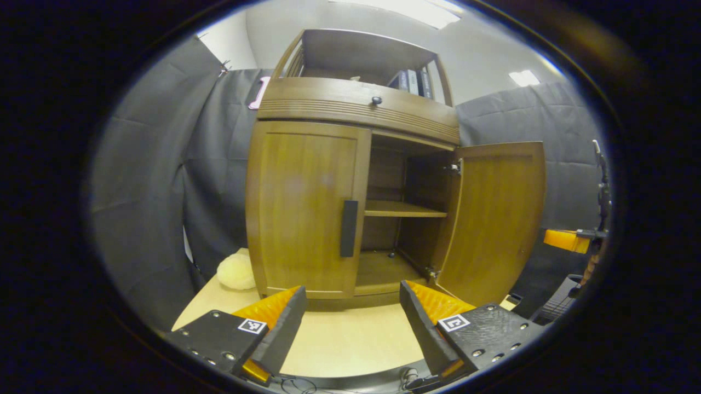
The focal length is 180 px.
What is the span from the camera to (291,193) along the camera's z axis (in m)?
0.35

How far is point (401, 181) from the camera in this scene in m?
0.77

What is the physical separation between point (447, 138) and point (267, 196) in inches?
19.11

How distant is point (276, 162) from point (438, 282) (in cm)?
61.3

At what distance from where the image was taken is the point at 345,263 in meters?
0.40

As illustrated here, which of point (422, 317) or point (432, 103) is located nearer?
point (422, 317)

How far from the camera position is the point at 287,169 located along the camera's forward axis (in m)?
0.34

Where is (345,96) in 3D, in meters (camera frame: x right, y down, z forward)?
(-0.006, -0.272, 0.346)

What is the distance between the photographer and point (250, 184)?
0.33m

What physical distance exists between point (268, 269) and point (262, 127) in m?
0.37

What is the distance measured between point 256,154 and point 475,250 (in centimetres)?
59.3

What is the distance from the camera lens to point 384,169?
748 mm

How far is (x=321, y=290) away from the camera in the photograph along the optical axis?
0.40m

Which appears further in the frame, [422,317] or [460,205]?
[460,205]

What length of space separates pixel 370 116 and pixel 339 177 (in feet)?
0.59

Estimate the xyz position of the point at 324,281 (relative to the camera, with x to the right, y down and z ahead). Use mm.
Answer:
(-60, 239, 396)

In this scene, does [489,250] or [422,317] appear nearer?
[422,317]

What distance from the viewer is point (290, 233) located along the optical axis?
360mm

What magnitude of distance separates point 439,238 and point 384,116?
0.45 m

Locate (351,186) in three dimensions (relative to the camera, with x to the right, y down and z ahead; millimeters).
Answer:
(6, -29, 368)

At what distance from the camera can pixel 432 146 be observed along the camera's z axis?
0.44m
